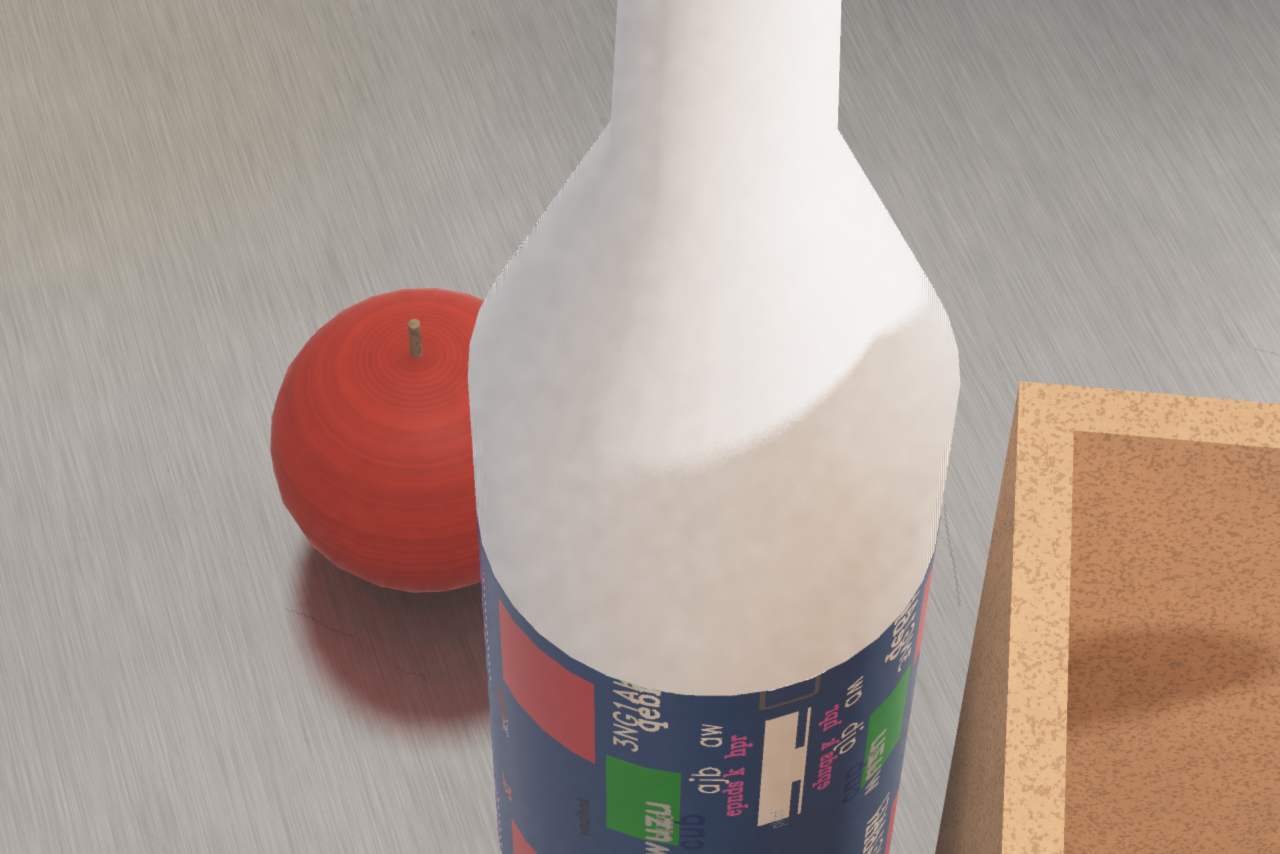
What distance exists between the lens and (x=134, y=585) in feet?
2.16

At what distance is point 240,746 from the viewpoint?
0.64m

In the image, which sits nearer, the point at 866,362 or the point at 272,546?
the point at 866,362

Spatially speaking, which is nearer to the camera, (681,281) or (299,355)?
(681,281)

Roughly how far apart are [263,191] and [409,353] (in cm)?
12.2

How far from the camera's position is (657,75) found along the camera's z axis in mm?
393

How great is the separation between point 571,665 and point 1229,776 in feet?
0.35

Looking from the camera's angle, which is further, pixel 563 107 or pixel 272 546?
pixel 563 107

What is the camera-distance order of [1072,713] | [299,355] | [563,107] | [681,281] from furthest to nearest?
[563,107], [299,355], [1072,713], [681,281]

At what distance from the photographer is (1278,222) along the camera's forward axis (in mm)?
723

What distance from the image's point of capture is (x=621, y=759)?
1.607 feet

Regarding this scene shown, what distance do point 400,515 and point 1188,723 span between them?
0.20m

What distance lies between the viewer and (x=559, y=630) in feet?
1.54

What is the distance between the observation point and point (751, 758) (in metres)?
0.48

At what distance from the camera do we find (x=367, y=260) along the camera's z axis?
71.4 centimetres

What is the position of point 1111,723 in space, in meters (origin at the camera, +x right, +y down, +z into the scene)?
(0.075, 0.047, 0.473)

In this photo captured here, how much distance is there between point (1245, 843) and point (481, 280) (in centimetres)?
27.3

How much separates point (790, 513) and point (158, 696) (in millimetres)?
245

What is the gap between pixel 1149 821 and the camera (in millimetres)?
497

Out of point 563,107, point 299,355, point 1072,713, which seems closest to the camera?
point 1072,713

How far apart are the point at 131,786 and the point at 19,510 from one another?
0.08 m

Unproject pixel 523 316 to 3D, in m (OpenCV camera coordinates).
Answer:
(-0.017, -0.016, 0.442)

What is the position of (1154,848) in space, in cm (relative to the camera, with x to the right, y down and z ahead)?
(8.7, 7.1, 50.4)
